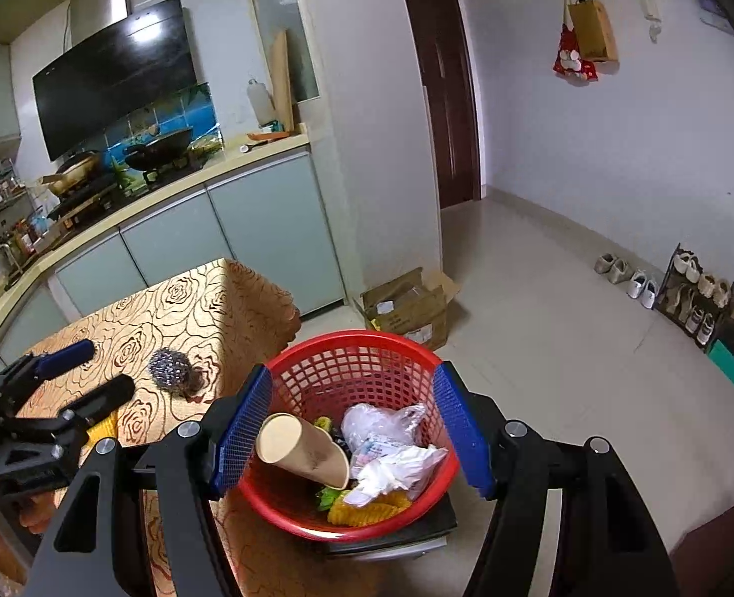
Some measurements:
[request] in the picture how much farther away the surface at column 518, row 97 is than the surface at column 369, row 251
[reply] About 18.4 inches.
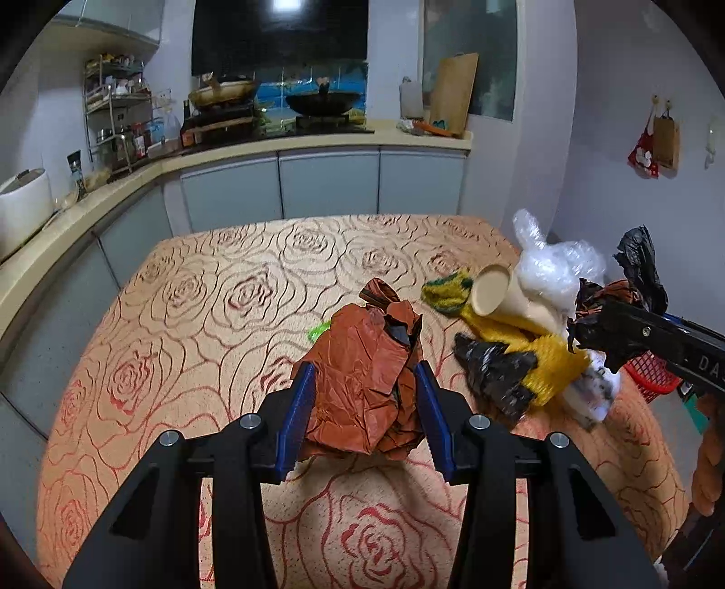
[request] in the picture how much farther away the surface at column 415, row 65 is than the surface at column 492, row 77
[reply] About 16.0 inches.
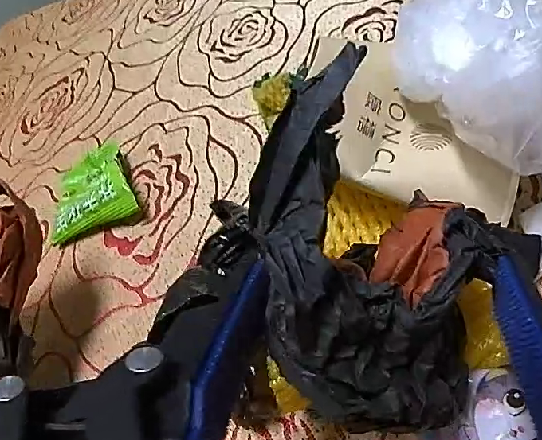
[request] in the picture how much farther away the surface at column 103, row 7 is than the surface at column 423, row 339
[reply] About 13.6 inches.
